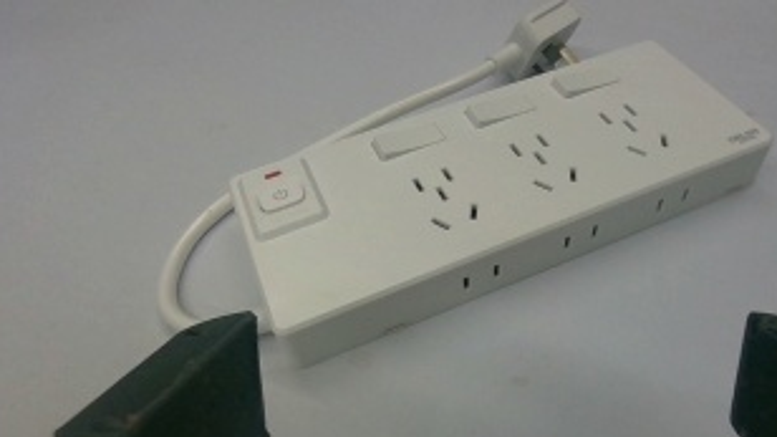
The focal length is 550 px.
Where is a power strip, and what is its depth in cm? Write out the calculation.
Pixel: (422, 210)
Edge pixels: (257, 275), (730, 105)
Apparent size = sqrt((730 - 257)**2 + (275 - 105)**2) = 503 px
Real size ~ 20.9 cm
Depth = focal length * real size / apparent size = 550 * 20.9 / 503 = 22.9 cm
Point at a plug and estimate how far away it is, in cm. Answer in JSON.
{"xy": [541, 31], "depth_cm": 26.3}
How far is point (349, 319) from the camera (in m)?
0.193
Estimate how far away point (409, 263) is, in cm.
19.7
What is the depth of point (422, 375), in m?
0.199
